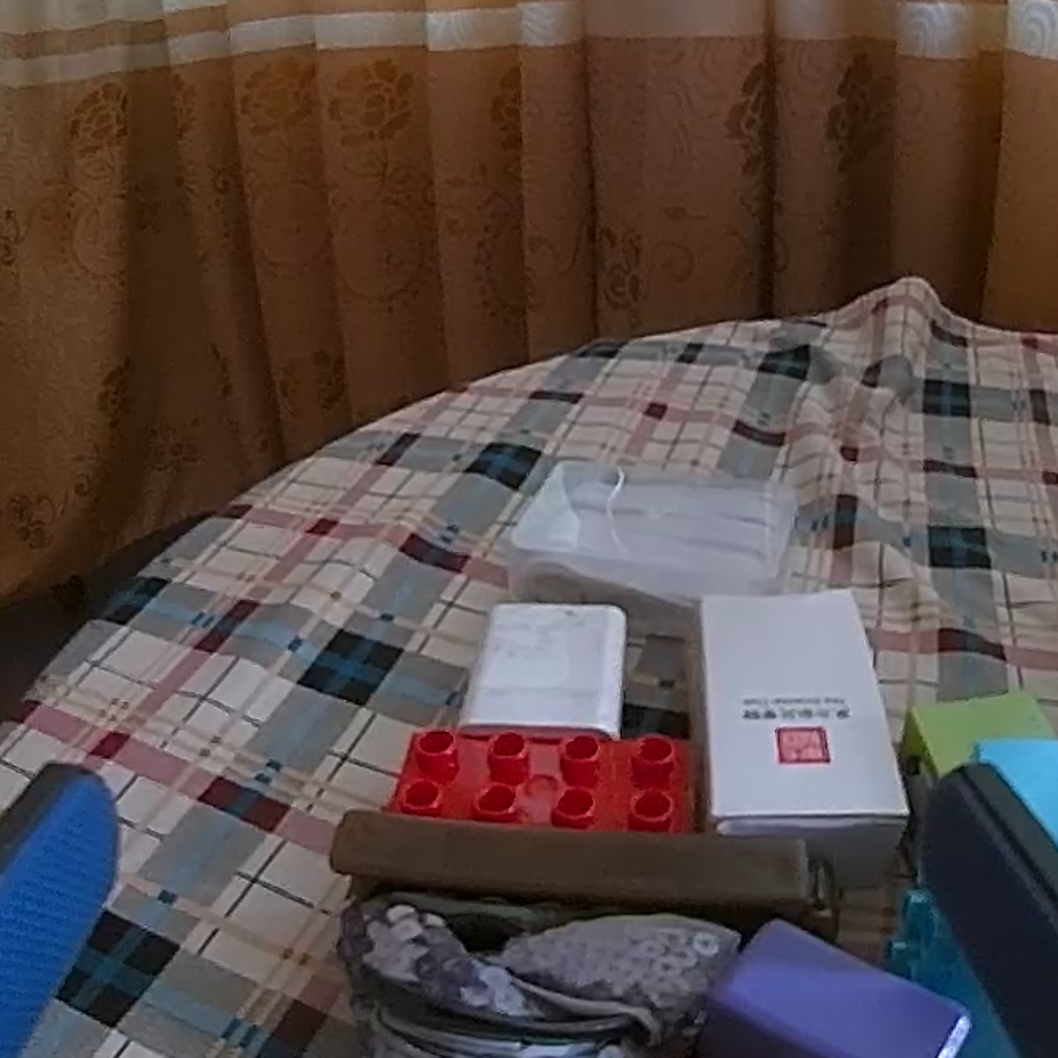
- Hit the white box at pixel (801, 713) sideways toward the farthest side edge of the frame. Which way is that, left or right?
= left
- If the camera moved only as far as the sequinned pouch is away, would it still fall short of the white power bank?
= yes
